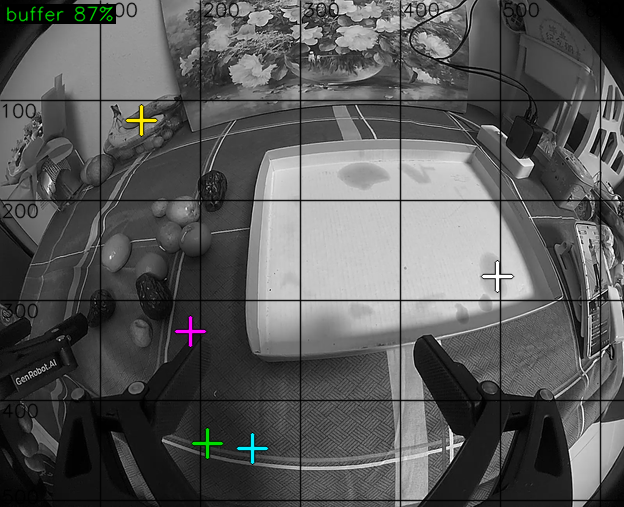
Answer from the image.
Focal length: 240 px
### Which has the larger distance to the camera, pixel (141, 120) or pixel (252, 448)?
pixel (141, 120)

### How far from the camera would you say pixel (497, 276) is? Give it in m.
0.182

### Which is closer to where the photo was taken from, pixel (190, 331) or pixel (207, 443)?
pixel (207, 443)

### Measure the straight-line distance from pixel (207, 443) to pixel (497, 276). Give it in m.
0.298

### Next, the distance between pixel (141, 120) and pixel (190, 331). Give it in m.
0.497

